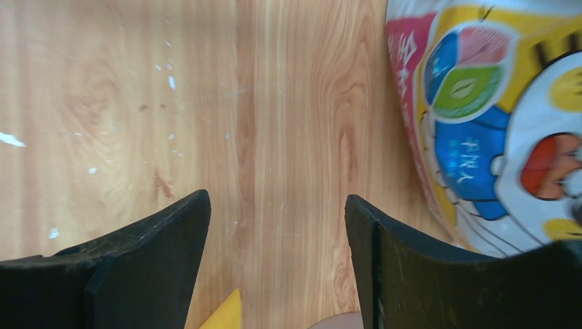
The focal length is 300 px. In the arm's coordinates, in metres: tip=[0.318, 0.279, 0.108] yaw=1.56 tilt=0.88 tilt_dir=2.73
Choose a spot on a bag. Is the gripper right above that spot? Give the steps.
Bag: at (486, 55)
Where the gripper would land: (231, 177)
Offset right in the picture ≈ 0.111 m
Offset up in the picture ≈ 0.075 m
Picture right, in the arm's axes = (cos(yaw), sin(yaw)) = (cos(1.56), sin(1.56)) = (0.011, 1.000)
Picture up, in the arm's axes = (-sin(yaw), cos(yaw)) = (-1.000, 0.011)
Move = offset right * picture right + offset up * picture up = 0.111 * (0.011, 1.000) + 0.075 * (-1.000, 0.011) = (-0.074, 0.112) m
New position = tip + move = (0.318, 0.279) + (-0.074, 0.112) = (0.244, 0.391) m
Distance to move = sqrt((-0.074)^2 + 0.112^2) = 0.134 m
Lined up (within 0.02 m)? 0.134 >= 0.02, so no
